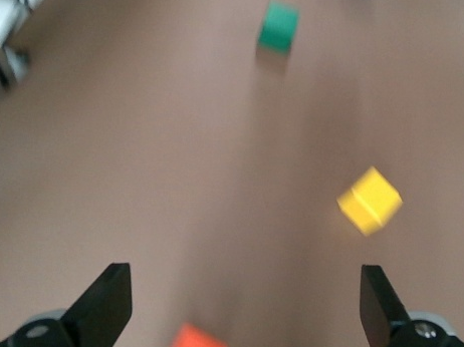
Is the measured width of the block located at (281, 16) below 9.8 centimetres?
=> yes
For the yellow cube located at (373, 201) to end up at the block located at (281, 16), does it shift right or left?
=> left
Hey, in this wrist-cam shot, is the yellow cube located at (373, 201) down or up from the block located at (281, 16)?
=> down
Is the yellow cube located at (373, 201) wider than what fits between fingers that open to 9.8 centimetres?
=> no
